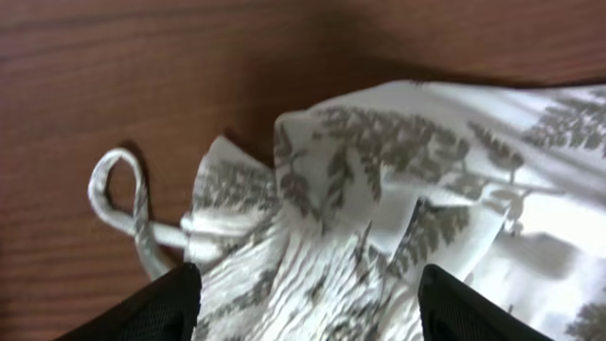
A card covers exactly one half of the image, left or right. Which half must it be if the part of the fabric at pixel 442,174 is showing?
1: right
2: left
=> 2
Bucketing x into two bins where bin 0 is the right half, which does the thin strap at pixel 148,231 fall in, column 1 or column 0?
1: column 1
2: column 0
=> 1
